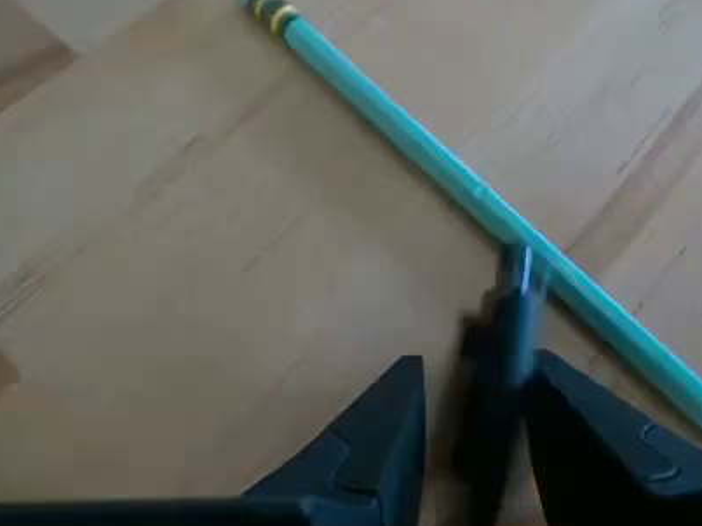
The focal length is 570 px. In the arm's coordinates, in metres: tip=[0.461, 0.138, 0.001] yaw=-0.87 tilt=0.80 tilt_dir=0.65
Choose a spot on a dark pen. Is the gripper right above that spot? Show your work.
Dark pen: pixel (499, 357)
Spot straight below the gripper: (471, 377)
Gap right in the picture ≈ 0.004 m
Gap up in the picture ≈ 0.002 m
Picture right, in the arm's axes = (cos(yaw), sin(yaw)) = (cos(-0.87), sin(-0.87)) = (0.645, -0.764)
Picture up, in the arm's axes = (-sin(yaw), cos(yaw)) = (0.764, 0.645)
Move = gap right × picture right + gap up × picture up = 0.004 × (0.645, -0.764) + 0.002 × (0.764, 0.645) = (0.004, -0.002) m
Goal = tip + move = (0.461, 0.138) + (0.004, -0.002) = (0.465, 0.136) m
Length of the move = √(0.004² + (-0.002)²) = 0.004 m
Lined up (within 0.02 m)? 0.004 < 0.02, so yes
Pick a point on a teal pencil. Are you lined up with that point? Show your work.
Teal pencil: pixel (420, 134)
Spot straight below the gripper: (471, 377)
Gap right in the picture ≈ -0.011 m
Gap up in the picture ≈ 0.051 m
Picture right, in the arm's axes = (cos(yaw), sin(yaw)) = (cos(-0.87), sin(-0.87)) = (0.645, -0.764)
Picture up, in the arm's axes = (-sin(yaw), cos(yaw)) = (0.764, 0.645)
Move = gap right × picture right + gap up × picture up = -0.011 × (0.645, -0.764) + 0.051 × (0.764, 0.645) = (0.032, 0.041) m
Goal = tip + move = (0.461, 0.138) + (0.032, 0.041) = (0.493, 0.179) m
Length of the move = √(0.032² + 0.041²) = 0.052 m
Lined up (within 0.02 m)? 0.052 ≥ 0.02, so no
